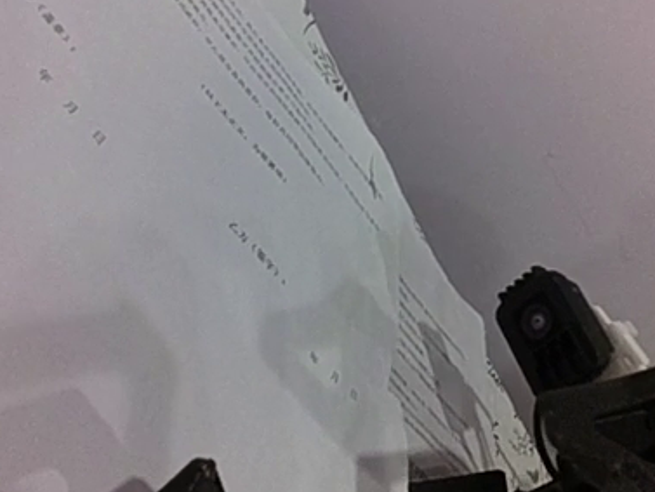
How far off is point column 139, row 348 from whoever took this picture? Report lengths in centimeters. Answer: Approximately 13.6 cm.
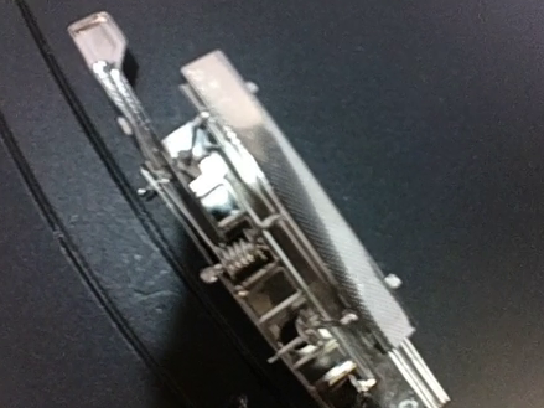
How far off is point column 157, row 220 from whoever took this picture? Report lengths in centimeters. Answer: Approximately 10.0 cm.
